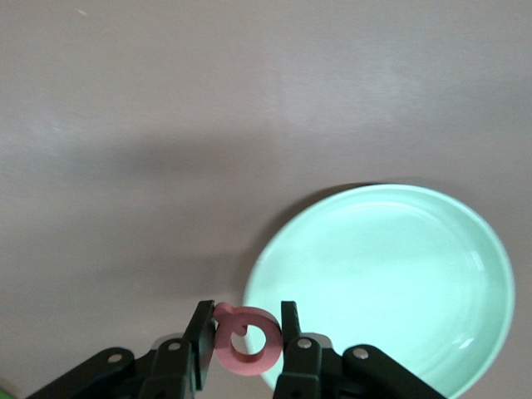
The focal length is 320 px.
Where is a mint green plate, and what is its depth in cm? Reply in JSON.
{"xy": [392, 268], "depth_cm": 25.0}
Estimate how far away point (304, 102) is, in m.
0.23
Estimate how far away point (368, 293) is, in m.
0.26
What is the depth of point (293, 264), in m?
0.25
